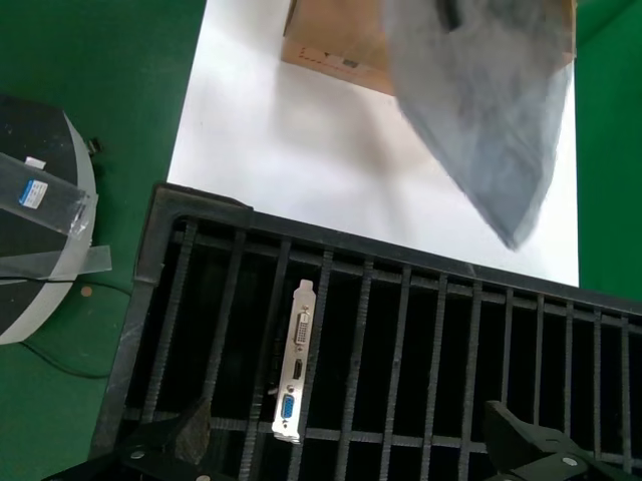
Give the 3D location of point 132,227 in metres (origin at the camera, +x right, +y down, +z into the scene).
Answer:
(-0.507, -0.041, 1.044)

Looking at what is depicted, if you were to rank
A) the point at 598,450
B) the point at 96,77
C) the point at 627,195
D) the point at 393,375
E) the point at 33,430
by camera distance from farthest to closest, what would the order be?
the point at 96,77 → the point at 33,430 → the point at 627,195 → the point at 598,450 → the point at 393,375

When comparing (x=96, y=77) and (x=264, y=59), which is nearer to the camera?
(x=264, y=59)

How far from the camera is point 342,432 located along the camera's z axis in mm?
327

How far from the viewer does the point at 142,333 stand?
28.1cm

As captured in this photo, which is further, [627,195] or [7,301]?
[627,195]

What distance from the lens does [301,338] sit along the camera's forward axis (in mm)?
327

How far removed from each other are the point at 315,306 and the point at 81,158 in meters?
0.77

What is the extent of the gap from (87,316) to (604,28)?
1.45 meters

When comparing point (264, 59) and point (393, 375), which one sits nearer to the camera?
point (393, 375)

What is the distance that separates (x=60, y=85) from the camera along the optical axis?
1.04 metres

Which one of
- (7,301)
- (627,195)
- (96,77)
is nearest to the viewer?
(7,301)

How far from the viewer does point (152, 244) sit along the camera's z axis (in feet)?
0.94

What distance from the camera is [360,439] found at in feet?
1.09

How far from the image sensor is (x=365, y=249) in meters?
0.34

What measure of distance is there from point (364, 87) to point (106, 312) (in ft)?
2.80

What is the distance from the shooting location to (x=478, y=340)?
1.337ft

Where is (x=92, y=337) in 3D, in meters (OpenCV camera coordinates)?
(-0.576, 0.235, 0.974)

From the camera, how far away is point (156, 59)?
1.14 m

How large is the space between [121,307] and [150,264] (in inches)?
32.79

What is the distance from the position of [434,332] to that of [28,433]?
3.351 feet

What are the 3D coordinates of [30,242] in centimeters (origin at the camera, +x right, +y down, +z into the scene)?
(-57.3, -0.2, 76.2)

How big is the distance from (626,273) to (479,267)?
2.104 feet
